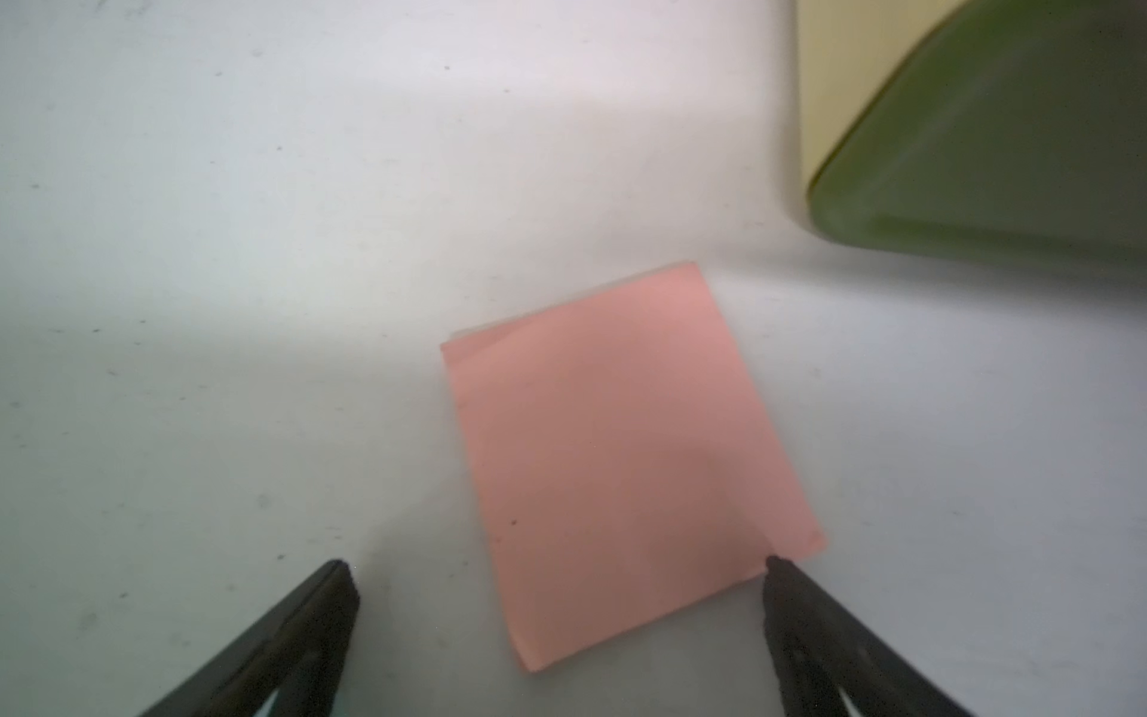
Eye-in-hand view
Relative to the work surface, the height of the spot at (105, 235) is 0 centimetres.
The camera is 11 centimetres above the work surface.
